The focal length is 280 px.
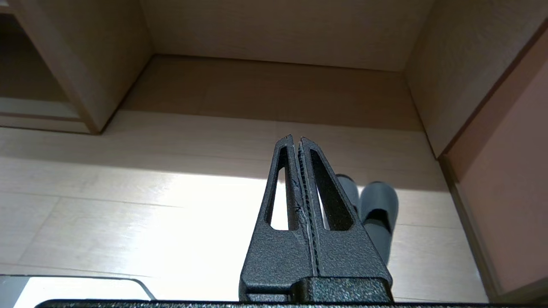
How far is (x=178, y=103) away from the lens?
3.546 ft

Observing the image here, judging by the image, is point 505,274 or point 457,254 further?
point 457,254

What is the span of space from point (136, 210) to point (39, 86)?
65.9 cm

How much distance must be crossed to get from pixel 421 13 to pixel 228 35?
0.778 metres

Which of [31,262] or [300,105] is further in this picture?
[300,105]

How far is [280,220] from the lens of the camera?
75.4 cm

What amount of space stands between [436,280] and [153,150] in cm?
91.3

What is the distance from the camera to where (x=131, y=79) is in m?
1.120

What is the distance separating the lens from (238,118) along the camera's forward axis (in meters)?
1.043

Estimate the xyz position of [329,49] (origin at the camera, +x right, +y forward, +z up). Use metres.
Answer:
(0.233, 1.206, 0.458)

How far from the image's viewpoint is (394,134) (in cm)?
101.7

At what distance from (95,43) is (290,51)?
0.736 metres

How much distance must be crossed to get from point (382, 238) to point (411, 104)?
0.629m

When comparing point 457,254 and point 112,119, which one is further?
point 112,119

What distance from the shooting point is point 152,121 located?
101.8cm

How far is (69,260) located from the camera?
2.276 ft

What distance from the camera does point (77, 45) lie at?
814 millimetres

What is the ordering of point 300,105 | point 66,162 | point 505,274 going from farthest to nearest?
point 300,105 → point 66,162 → point 505,274

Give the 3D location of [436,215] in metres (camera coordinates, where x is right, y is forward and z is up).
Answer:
(0.472, 0.812, -0.181)

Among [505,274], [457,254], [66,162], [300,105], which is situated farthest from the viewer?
[300,105]

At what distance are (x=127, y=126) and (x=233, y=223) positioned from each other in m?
0.557

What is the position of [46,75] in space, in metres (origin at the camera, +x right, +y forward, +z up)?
(-0.874, 1.044, 0.299)

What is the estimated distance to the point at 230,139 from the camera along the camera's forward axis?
0.973m
